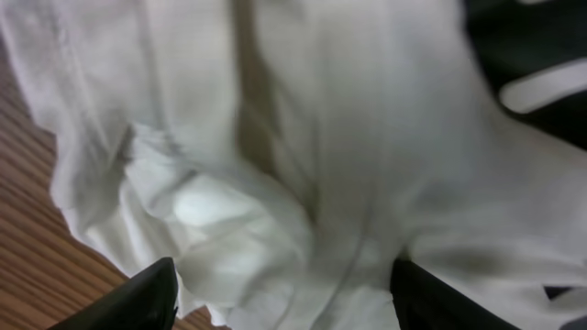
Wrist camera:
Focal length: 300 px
<question>Is the distance from the camera to point x=127, y=263 smaller than the distance from the camera to point x=87, y=71?</question>
<answer>no</answer>
<question>I want to know how far the white cloth near x=303, y=165 is from the camera. [m]</question>
<answer>approximately 0.104 m</answer>
<question>Between point x=127, y=263 and the white cloth near x=303, y=165, how far is it (m)?</question>
<answer>approximately 0.086 m</answer>
<question>What distance separates point x=348, y=210 from the camera (m)?</question>
<answer>approximately 0.105 m</answer>
<question>point x=220, y=272 further than 0.2 m from cam</question>
<answer>no</answer>
<question>If I'm looking through this camera, how far away is point x=112, y=22 (m)?</question>
<answer>approximately 0.096 m</answer>
